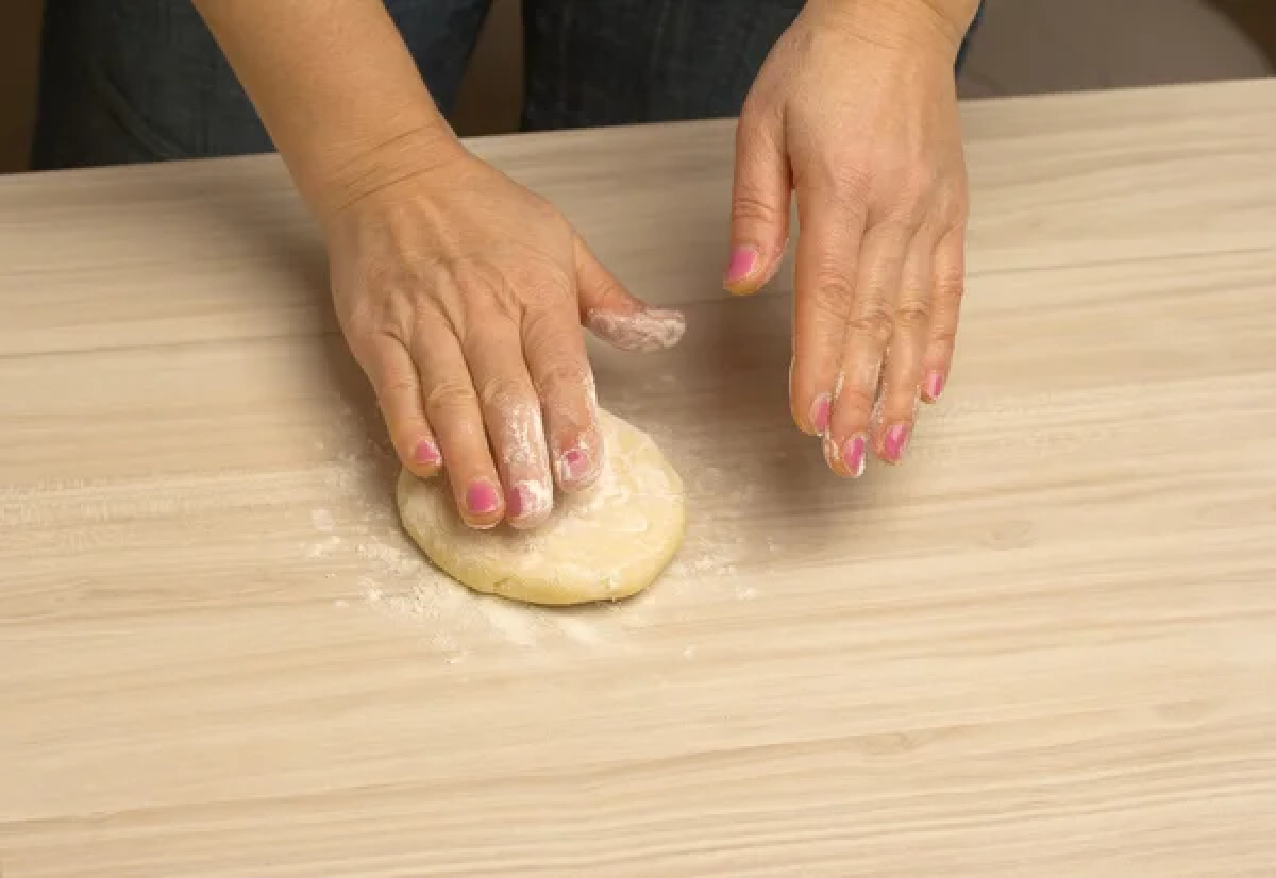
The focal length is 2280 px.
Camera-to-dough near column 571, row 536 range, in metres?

Estimated at 1.072 meters.

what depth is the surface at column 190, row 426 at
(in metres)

Maybe 1.138 meters.

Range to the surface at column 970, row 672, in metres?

Estimated at 1.041 meters.

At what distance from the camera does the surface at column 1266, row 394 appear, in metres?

The surface at column 1266, row 394 sits about 1.174 meters away.

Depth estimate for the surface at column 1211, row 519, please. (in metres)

That's 1.111 meters.

